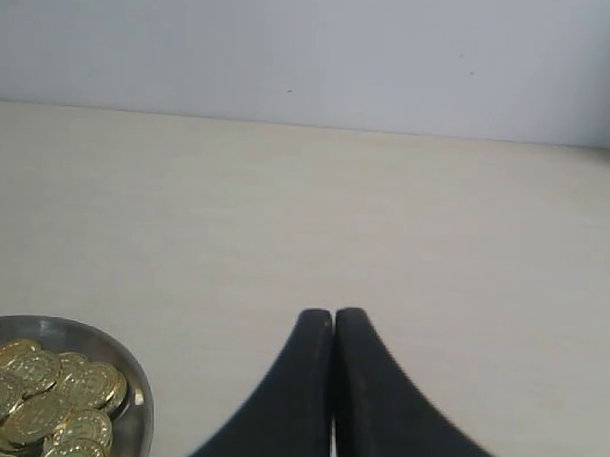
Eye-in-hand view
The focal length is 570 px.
distance from camera to the surface at (559,103)? (Unit: centimetres) Spell it out.
sixty-eight centimetres
distance from camera to the surface at (93,307)? (Unit: centimetres) Spell it out.
forty-four centimetres
distance from camera to the surface at (487,225)? (Unit: centimetres) Spell it out.
fifty-five centimetres
distance from camera to the surface at (264,95)? (Unit: centimetres) Spell it out.
seventy-two centimetres
